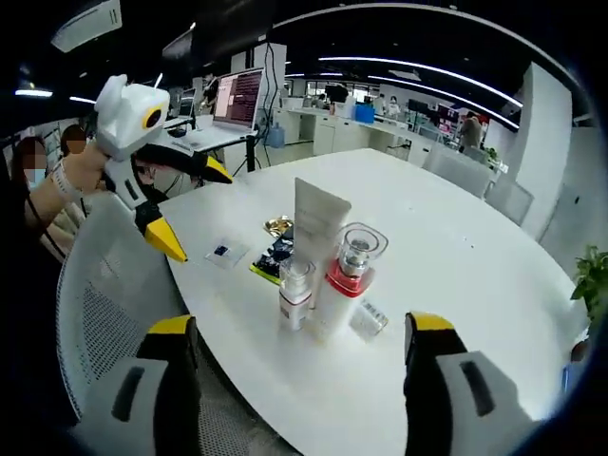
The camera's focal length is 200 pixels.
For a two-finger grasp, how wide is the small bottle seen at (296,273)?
3.2 cm
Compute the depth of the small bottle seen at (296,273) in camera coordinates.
About 17.8 cm.
